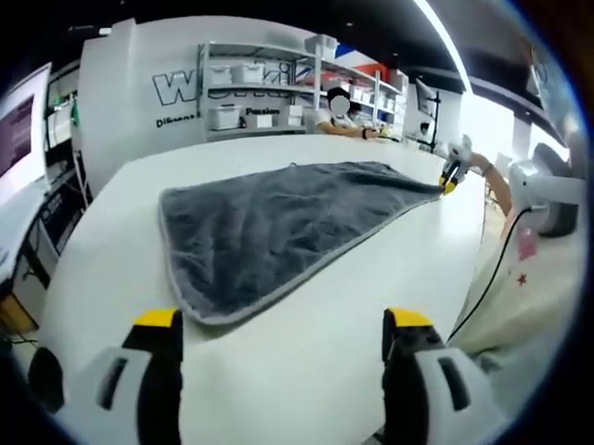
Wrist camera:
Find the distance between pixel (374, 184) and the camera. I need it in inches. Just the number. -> 17.2
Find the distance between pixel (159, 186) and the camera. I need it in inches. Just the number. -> 16.7
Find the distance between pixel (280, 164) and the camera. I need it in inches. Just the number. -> 22.6
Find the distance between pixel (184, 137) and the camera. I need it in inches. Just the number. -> 75.5
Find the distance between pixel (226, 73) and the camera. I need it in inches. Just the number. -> 65.8
